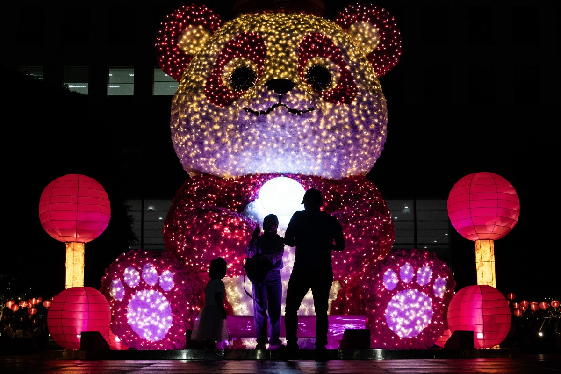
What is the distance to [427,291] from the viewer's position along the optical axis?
873 centimetres

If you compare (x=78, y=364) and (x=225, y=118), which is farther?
(x=225, y=118)

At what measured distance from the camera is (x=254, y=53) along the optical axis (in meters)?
9.12

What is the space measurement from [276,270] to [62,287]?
936cm

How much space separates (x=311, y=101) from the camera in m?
8.95

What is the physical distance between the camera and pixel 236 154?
907cm

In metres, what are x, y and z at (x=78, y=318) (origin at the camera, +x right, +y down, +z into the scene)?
(-2.08, 1.36, 8.60)

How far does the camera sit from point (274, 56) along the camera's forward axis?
29.9 ft

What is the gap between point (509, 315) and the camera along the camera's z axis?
871 centimetres

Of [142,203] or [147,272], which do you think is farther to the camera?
[142,203]

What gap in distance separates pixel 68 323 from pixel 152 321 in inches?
33.8

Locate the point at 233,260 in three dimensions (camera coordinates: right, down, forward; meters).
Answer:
(-0.48, 0.77, 8.67)

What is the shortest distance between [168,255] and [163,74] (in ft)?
55.0

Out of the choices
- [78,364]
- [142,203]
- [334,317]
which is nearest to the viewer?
[78,364]

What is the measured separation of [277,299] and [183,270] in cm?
183

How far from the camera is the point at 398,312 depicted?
343 inches

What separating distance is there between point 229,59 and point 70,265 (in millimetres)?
2946

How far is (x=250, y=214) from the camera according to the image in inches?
353

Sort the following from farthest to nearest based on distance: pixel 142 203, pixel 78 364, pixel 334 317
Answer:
pixel 142 203 > pixel 334 317 > pixel 78 364

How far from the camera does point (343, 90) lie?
915 cm

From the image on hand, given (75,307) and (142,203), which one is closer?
(75,307)

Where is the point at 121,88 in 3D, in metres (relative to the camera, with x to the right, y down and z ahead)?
(-4.81, -3.00, 25.25)

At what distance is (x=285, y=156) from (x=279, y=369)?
3856mm
